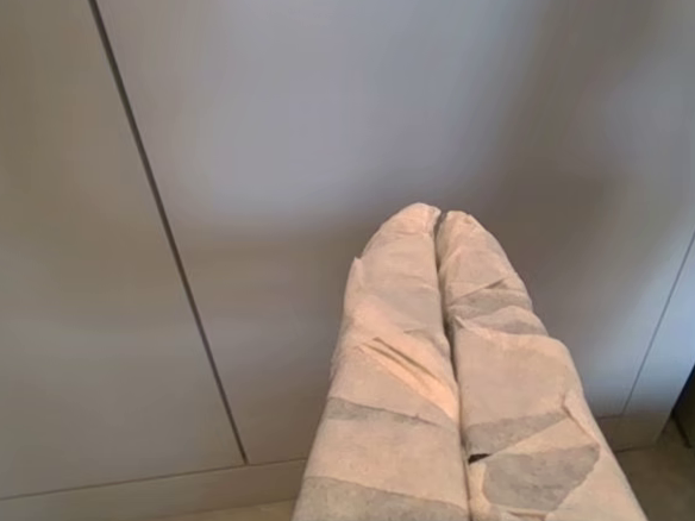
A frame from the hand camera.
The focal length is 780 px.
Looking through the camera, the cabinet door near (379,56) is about 50 centimeters away.
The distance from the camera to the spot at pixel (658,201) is 66 centimeters.
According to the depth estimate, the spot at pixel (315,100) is 52 centimeters from the camera.
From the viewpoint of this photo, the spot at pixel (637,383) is 89 centimeters away.
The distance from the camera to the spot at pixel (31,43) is 45 centimeters.
